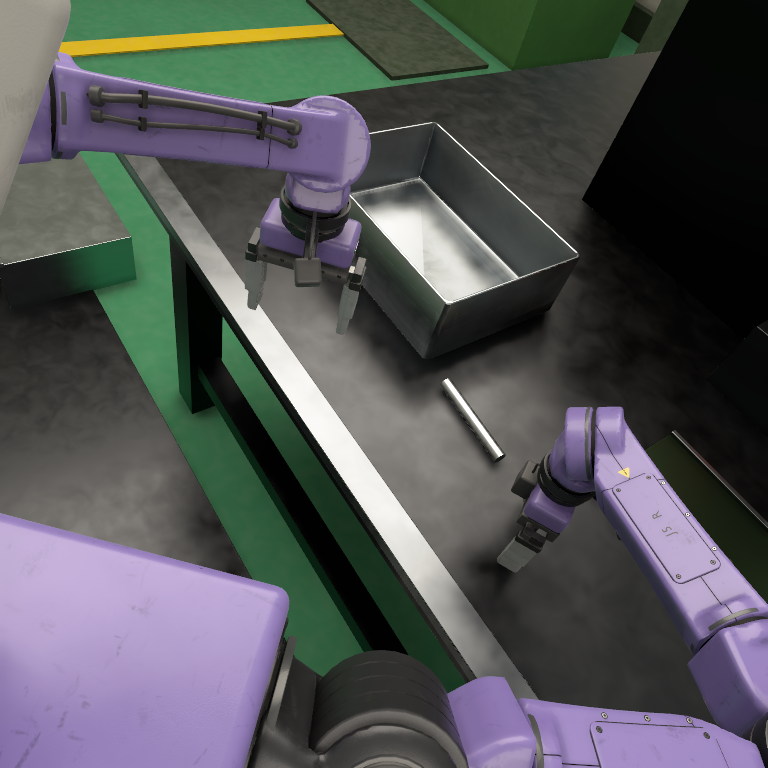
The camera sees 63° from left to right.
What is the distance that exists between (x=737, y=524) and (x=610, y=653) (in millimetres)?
299

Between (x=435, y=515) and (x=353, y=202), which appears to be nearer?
(x=435, y=515)

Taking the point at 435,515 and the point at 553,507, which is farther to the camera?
the point at 435,515

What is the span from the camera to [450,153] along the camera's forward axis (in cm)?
122.4

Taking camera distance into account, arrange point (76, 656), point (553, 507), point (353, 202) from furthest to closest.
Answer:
1. point (353, 202)
2. point (553, 507)
3. point (76, 656)

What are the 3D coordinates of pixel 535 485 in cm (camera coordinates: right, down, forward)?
(17.9, 12.0, 74.5)

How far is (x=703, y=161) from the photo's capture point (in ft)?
3.840

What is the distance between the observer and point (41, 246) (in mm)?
1852

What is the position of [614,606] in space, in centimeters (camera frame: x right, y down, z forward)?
(29.8, 28.8, 81.7)

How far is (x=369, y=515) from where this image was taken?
2.630 ft

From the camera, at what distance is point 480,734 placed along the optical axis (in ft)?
1.187

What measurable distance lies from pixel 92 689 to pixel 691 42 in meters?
1.302

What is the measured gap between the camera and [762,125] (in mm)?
1071

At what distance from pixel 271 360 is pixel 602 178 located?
34.17 inches

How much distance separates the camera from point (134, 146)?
17.71 inches

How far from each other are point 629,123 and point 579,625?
0.981 meters

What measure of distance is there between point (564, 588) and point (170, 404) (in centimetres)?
133.3

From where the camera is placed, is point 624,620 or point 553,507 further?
point 624,620

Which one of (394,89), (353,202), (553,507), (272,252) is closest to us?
(272,252)

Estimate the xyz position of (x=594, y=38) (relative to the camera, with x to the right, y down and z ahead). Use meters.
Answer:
(1.310, -2.150, 3.928)

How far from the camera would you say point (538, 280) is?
3.367ft

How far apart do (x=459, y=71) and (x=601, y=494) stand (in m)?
3.483

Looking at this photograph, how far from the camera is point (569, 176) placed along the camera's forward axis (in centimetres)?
146.9
